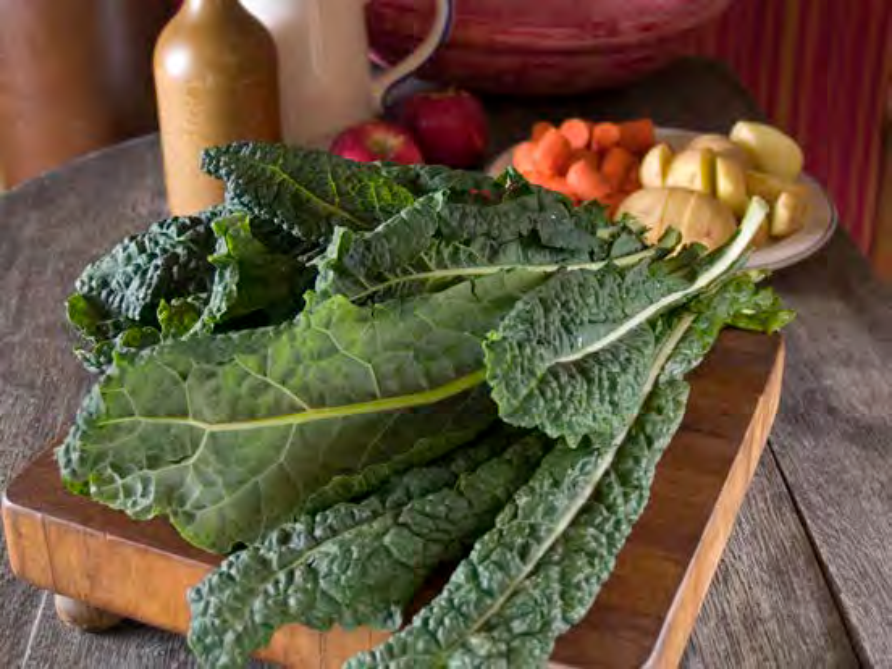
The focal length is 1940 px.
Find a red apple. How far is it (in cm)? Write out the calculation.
Position in the image: (377, 144)
Edges: (333, 141), (417, 147)
Apparent span = sqrt((417 - 333)**2 + (147 - 141)**2) = 84 px
True span ~ 6.6 cm
Depth = focal length * true span / apparent span = 1940 * 6.6 / 84 = 152.4 cm
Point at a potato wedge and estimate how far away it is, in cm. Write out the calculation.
Position in the image: (681, 215)
Edges: (622, 202), (736, 228)
Apparent span = sqrt((736 - 622)**2 + (228 - 202)**2) = 117 px
True span ~ 8.2 cm
Depth = focal length * true span / apparent span = 1940 * 8.2 / 117 = 136.0 cm
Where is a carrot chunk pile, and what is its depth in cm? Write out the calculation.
Position in the image: (585, 157)
Edges: (513, 160), (652, 146)
Apparent span = sqrt((652 - 513)**2 + (160 - 146)**2) = 140 px
True span ~ 10.7 cm
Depth = focal length * true span / apparent span = 1940 * 10.7 / 140 = 148.3 cm
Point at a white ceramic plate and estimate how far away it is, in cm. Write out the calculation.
Position in the image: (771, 251)
Edges: (500, 154), (829, 235)
Apparent span = sqrt((829 - 500)**2 + (235 - 154)**2) = 339 px
True span ~ 25.0 cm
Depth = focal length * true span / apparent span = 1940 * 25.0 / 339 = 143.1 cm
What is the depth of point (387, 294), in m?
1.08
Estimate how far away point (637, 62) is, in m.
1.72
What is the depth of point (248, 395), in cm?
102.5
